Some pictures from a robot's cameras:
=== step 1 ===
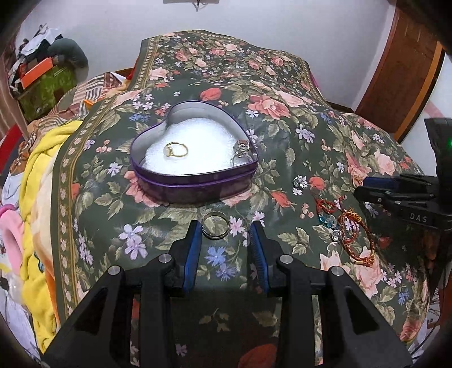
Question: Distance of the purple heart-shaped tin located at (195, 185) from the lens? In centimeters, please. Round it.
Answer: 12

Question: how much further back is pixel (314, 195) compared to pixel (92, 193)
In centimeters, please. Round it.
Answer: 4

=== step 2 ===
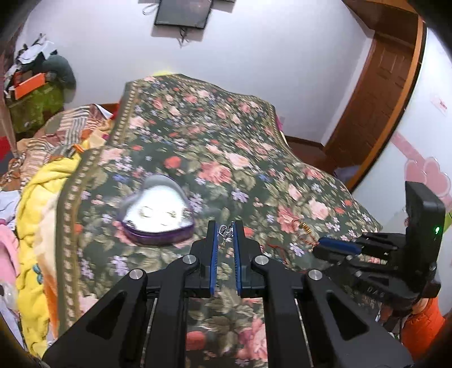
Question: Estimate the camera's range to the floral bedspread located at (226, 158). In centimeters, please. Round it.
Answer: 34

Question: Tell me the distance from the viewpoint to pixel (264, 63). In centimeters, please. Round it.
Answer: 127

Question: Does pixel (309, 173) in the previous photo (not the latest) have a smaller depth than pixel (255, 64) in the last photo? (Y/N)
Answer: Y.

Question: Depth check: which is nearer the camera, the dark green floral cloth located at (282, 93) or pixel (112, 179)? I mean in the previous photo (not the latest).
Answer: pixel (112, 179)

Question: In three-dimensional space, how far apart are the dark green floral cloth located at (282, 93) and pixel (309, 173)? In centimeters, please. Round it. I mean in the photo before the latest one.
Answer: 15

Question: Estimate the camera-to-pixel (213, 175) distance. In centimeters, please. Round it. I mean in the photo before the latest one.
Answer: 12

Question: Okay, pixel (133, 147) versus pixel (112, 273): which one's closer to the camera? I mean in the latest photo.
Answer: pixel (112, 273)

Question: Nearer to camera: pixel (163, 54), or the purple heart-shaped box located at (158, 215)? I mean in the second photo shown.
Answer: purple heart-shaped box located at (158, 215)

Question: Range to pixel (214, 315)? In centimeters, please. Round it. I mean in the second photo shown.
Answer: 15

